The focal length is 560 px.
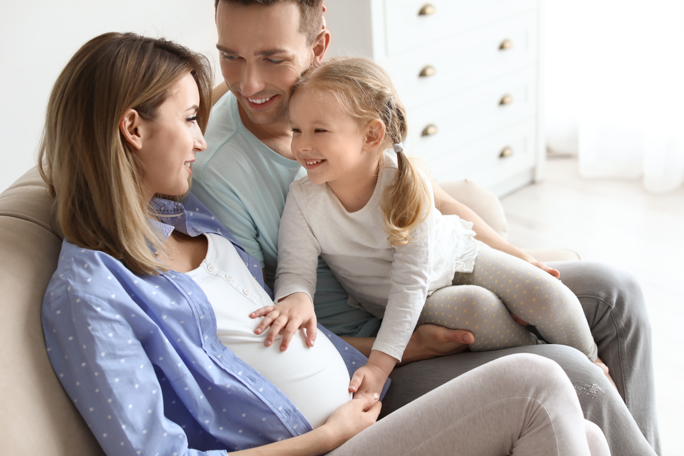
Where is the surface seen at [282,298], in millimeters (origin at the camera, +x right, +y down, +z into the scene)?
(-127, 151, 1205)

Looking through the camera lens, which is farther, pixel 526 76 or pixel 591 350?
pixel 526 76

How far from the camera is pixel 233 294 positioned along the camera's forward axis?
105 cm

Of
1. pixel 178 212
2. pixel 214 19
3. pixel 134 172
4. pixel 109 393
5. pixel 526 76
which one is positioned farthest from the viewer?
pixel 526 76

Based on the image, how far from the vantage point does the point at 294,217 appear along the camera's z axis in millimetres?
1282

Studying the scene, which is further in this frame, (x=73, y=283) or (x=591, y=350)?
(x=591, y=350)

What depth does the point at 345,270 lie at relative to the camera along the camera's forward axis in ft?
4.37

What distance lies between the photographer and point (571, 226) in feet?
9.20

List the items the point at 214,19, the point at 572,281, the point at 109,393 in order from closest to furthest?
the point at 109,393
the point at 572,281
the point at 214,19

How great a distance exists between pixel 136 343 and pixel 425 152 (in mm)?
2049

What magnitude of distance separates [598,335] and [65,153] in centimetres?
121

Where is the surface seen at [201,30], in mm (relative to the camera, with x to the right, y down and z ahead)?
(-586, -821, 2340)

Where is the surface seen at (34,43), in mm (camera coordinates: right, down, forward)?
(-1016, -611, 1860)

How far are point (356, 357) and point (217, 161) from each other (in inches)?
20.9

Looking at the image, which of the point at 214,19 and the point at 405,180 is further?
the point at 214,19

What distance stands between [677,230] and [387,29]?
167cm

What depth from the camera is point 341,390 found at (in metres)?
1.09

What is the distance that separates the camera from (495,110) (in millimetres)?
2955

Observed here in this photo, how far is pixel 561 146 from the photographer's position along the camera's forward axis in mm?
3627

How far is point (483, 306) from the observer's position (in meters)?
1.20

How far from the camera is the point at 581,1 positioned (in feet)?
10.5

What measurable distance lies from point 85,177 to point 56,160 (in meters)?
0.06

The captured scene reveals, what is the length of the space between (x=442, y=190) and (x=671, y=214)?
6.18ft
